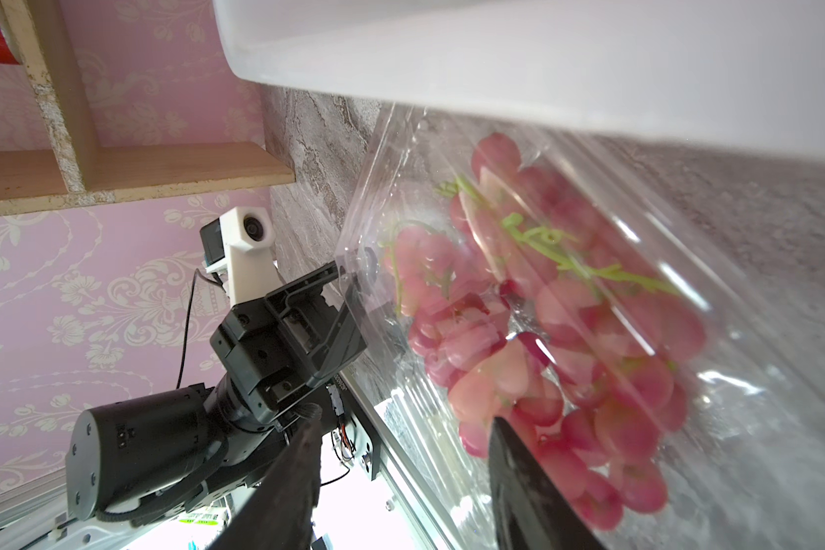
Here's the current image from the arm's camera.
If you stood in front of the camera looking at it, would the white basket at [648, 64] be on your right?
no

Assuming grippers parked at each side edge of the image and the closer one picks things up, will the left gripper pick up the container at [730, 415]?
no

